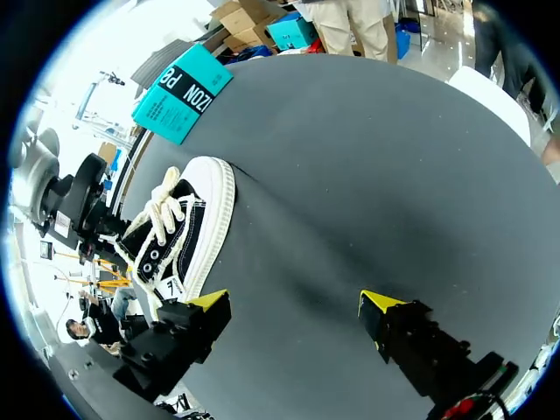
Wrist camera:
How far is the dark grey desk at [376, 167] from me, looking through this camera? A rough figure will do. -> 0.17 m
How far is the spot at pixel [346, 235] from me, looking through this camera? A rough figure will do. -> 0.17 m
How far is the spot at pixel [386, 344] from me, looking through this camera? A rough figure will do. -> 0.06 m
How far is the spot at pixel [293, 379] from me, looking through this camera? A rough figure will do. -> 0.15 m
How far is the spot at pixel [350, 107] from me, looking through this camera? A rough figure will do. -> 0.19 m
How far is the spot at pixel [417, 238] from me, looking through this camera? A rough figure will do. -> 0.14 m
